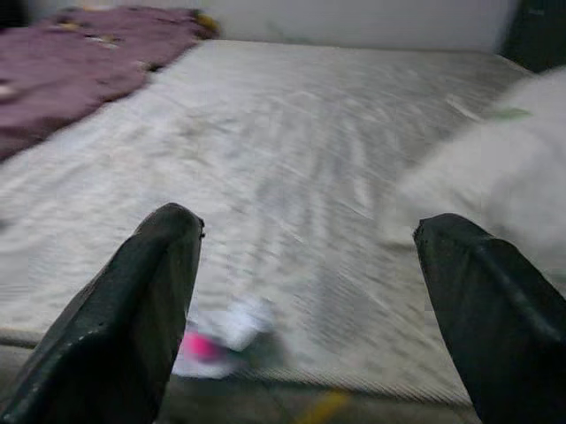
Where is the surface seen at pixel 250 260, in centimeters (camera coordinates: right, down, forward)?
(-3.2, 5.3, 37.8)

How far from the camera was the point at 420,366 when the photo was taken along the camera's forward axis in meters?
0.285

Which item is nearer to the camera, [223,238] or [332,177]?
[223,238]

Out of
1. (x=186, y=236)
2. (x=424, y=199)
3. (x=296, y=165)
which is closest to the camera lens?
(x=186, y=236)

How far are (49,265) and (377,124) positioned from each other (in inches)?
23.26

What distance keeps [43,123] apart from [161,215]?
65.8 centimetres

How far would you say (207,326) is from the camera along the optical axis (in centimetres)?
30.8

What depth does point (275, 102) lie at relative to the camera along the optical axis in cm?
79.6

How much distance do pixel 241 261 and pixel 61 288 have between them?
0.171 metres

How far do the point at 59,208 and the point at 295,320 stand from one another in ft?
1.081

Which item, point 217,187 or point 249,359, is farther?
point 217,187

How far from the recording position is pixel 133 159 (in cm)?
56.1

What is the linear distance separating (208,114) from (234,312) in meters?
0.505

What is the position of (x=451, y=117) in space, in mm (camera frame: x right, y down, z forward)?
(359, -194, 760)

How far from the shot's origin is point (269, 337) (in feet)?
0.990

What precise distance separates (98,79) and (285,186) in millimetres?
597

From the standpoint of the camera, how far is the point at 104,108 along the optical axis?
2.416 ft

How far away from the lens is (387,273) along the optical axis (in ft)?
1.205

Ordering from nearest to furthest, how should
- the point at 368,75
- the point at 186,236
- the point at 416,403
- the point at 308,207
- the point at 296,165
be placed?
the point at 186,236 → the point at 416,403 → the point at 308,207 → the point at 296,165 → the point at 368,75

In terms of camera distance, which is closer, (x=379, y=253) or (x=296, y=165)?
(x=379, y=253)

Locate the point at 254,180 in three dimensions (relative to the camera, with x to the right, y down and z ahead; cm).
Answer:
(-3.9, -4.1, 51.6)

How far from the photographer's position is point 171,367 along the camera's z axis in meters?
0.080

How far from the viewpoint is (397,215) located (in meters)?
0.416
